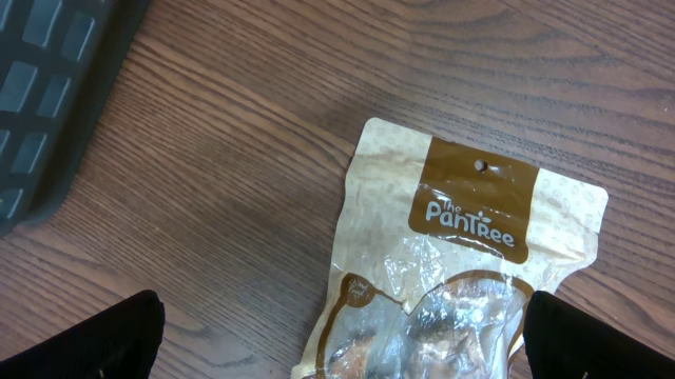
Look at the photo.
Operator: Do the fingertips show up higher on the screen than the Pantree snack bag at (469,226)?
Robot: No.
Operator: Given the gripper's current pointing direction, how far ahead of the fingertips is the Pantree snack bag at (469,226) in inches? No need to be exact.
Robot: 4 in.
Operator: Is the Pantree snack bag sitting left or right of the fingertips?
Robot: Right.
